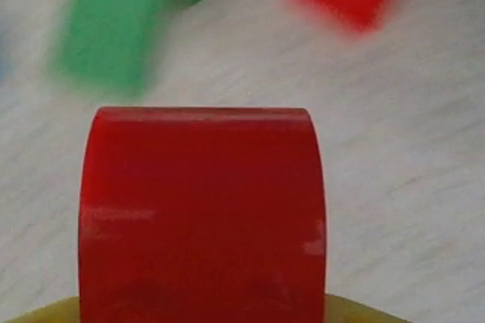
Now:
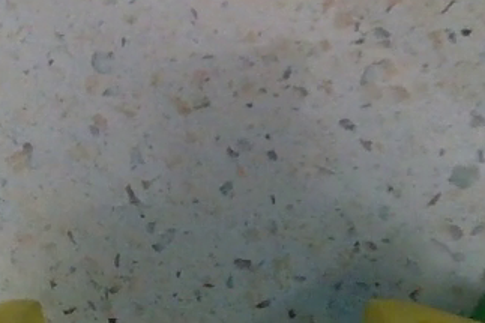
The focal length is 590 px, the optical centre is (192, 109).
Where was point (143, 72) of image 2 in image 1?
out of view
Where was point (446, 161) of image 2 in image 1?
out of view
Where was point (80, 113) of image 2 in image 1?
out of view
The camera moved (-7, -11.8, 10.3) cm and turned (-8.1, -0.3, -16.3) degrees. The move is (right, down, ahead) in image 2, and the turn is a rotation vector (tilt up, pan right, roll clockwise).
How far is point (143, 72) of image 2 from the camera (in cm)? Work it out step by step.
Match in image 1: out of view, so can't triangulate
Depth by eye: about 10.5 cm
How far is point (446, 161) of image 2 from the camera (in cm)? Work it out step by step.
Match in image 1: out of view, so can't triangulate
Depth by eye: about 10.3 cm
